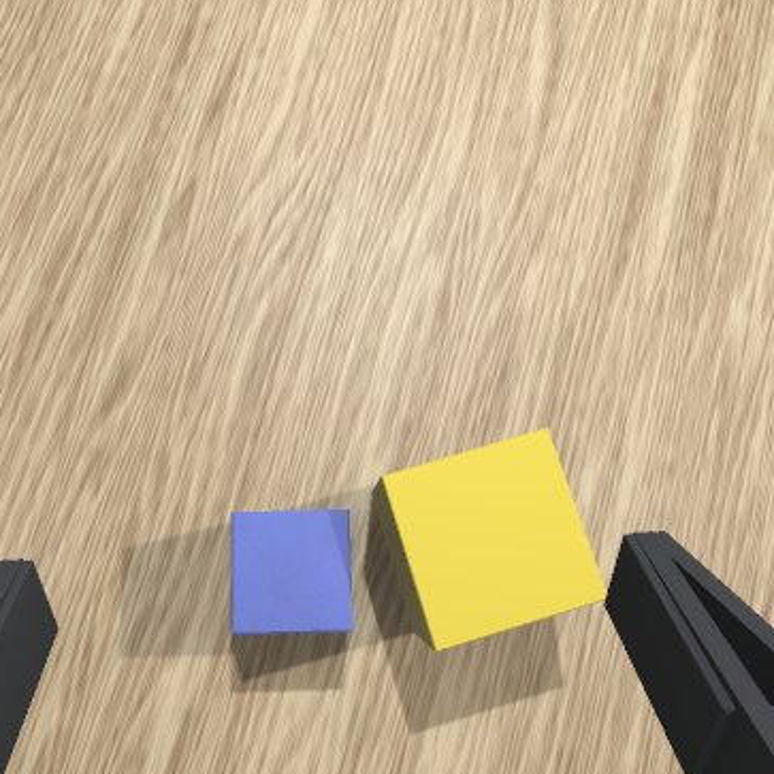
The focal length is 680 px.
Is the robot's tool lined up with the block at (291, 572), allowing 1 inch of error? True or false? false
fingertips to the cube at (487, 540) under 2 inches? True or false? false
Point (352, 772) or point (276, 71): which one is nearer the fingertips? point (352, 772)
Teleop check — nudging the hand 2 inches forward, would it still be short of the block at (291, 572)? True or false? true
